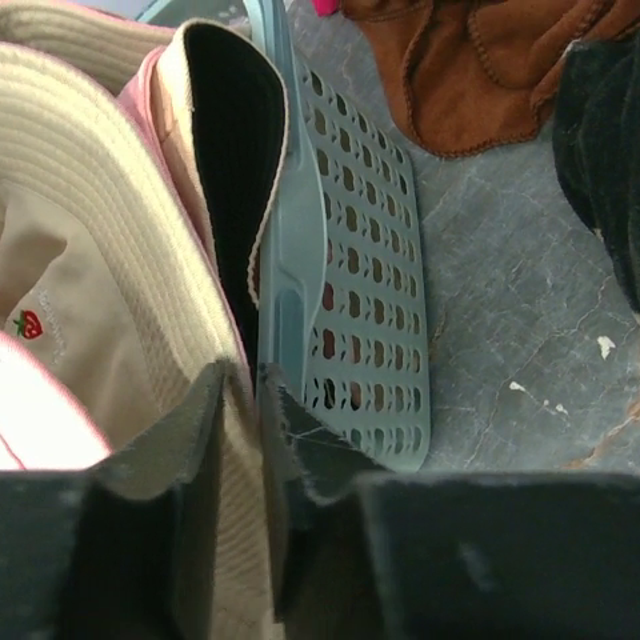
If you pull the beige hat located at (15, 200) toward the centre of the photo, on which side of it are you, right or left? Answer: right
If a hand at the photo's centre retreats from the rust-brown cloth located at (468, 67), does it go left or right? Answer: left
